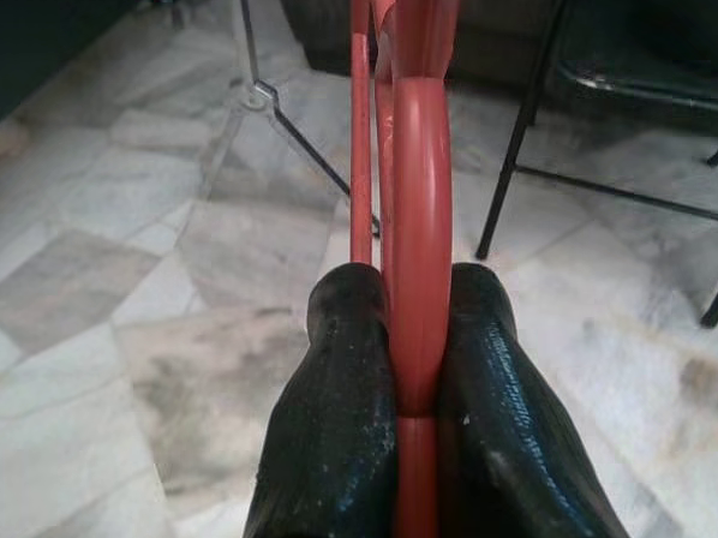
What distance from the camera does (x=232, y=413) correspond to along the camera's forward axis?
2.406 feet

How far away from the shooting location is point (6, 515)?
2.208ft

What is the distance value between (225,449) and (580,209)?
76.3 centimetres

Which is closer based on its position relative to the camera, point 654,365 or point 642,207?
point 654,365

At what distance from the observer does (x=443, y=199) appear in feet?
0.225

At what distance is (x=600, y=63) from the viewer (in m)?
0.553

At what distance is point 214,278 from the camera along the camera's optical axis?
2.876ft

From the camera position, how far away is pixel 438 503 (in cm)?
6.4

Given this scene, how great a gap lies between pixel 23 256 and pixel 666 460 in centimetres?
115.5

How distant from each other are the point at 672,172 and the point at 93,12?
3.937 ft

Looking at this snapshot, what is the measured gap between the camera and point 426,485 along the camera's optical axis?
65mm

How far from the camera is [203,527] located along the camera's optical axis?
0.645 m

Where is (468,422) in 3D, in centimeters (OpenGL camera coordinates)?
(1.3, -1.9, -5.8)

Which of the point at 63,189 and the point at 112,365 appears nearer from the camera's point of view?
the point at 112,365

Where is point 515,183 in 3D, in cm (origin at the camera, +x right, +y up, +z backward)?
(31.7, 17.2, -95.9)

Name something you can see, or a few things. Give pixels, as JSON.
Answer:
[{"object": "red hanger", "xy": [419, 223]}]

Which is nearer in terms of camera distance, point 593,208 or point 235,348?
point 235,348

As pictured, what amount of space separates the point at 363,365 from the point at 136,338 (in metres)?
0.853
